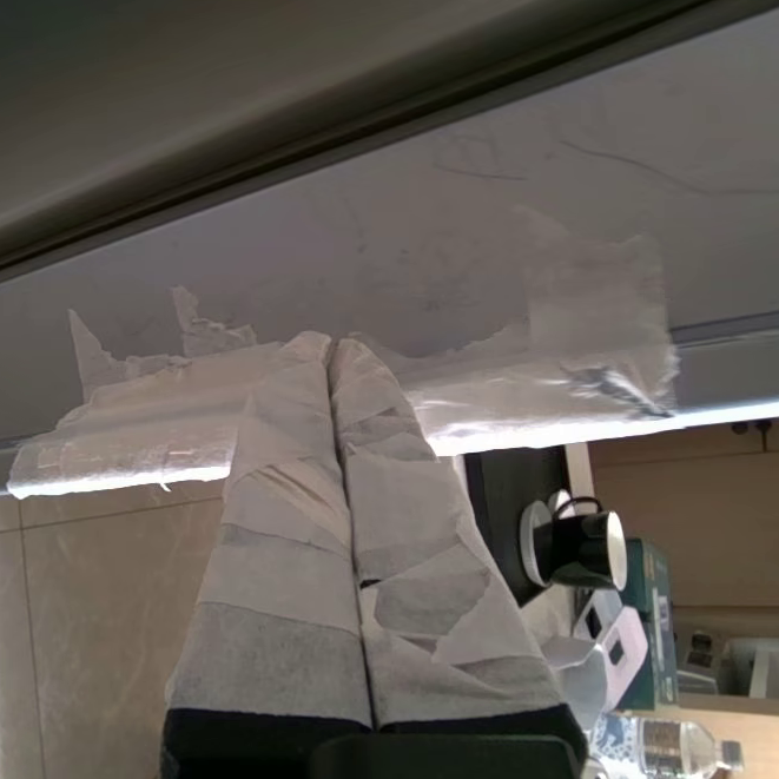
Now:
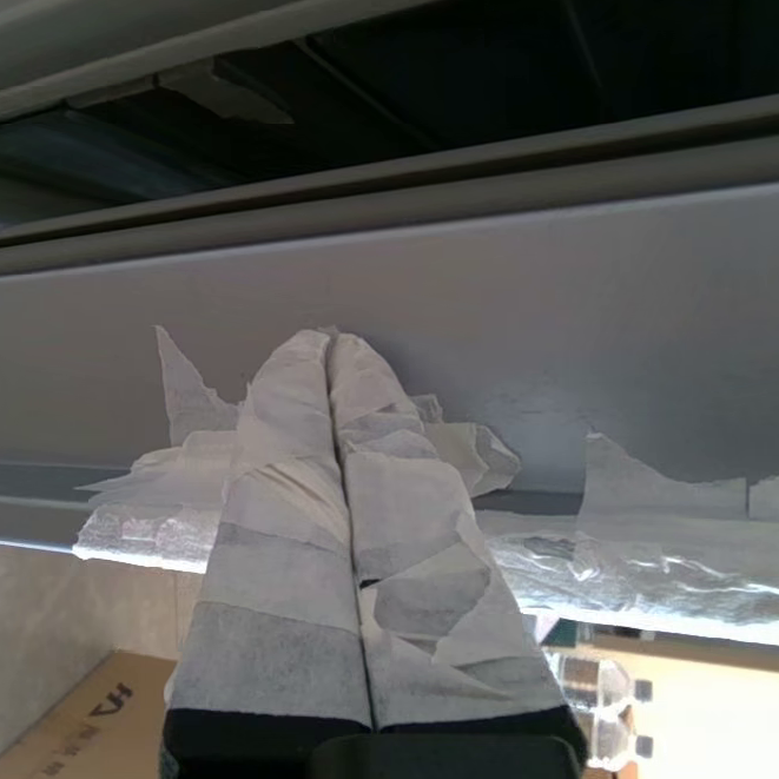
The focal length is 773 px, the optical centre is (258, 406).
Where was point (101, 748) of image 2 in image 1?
out of view
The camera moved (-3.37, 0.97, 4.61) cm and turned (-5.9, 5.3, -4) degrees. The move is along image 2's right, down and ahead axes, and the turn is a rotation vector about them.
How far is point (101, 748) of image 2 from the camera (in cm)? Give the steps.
In image 1: out of view, so can't triangulate
Estimated depth ≈ 129.2 cm
